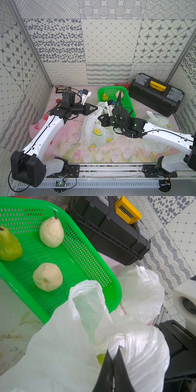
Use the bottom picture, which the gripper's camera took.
Operator: Set the gripper width for the cream pear located at column 51, row 232: how wide is it? (Unit: cm) Reply in plain English.
Robot: 7.3cm, roughly.
